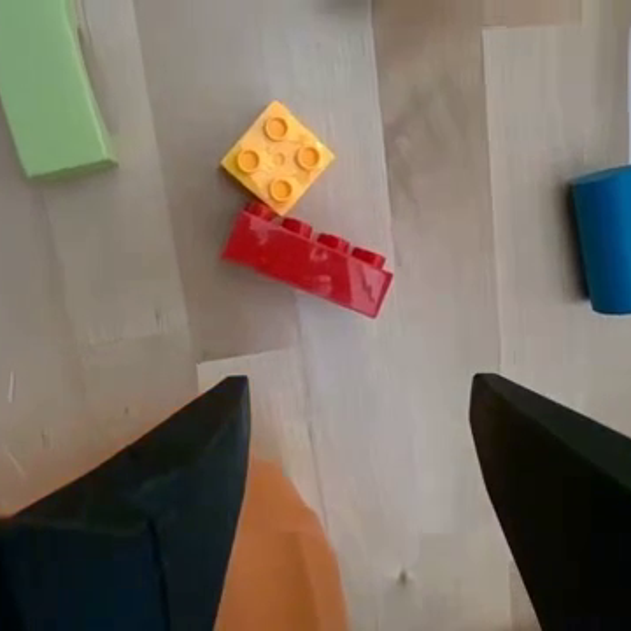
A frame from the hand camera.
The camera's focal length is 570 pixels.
Suppose the robot is aiming for the blue cylinder at column 617, row 237 but is positioned above the yellow square block at column 277, row 160 by mistake. To fix this, should it move right or left?
right

If this camera image were flipped horizontally once, which side of the blue cylinder at column 617, row 237 would the yellow square block at column 277, row 160 be on: right or left?
right

